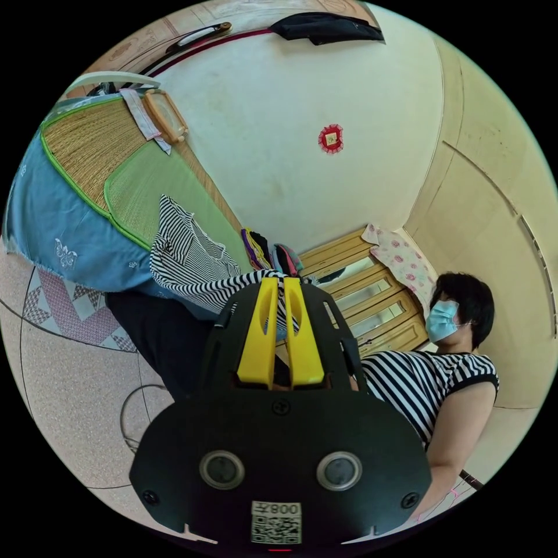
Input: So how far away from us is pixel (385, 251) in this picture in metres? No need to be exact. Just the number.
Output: 2.6
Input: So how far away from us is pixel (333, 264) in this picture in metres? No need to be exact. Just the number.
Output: 2.8
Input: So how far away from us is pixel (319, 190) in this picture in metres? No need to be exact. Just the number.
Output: 2.0
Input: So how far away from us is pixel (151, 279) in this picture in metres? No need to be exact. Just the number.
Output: 0.5
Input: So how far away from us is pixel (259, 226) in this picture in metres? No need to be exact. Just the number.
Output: 2.3
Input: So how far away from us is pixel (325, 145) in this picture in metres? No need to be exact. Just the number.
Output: 1.4
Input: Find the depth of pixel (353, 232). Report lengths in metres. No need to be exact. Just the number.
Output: 3.0
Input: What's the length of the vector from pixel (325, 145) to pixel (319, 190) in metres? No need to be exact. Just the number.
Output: 0.6
